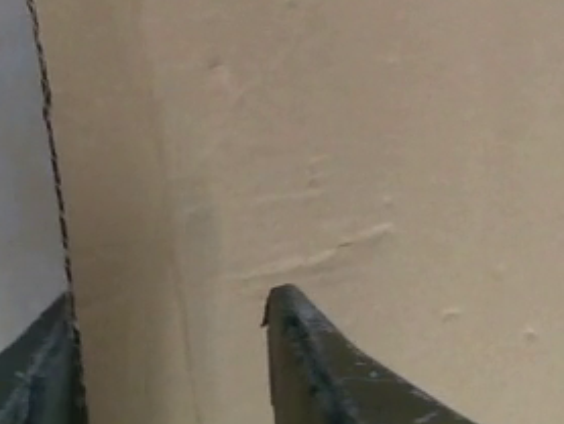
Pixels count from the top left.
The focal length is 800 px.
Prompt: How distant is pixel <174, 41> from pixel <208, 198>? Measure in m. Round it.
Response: 0.04 m

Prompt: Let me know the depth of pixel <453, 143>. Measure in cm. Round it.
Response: 22 cm

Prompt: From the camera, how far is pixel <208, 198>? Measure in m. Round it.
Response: 0.18 m

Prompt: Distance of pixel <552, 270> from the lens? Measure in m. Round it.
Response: 0.24 m

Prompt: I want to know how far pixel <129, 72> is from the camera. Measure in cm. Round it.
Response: 17 cm

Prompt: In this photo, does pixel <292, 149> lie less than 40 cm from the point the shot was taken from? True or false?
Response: true

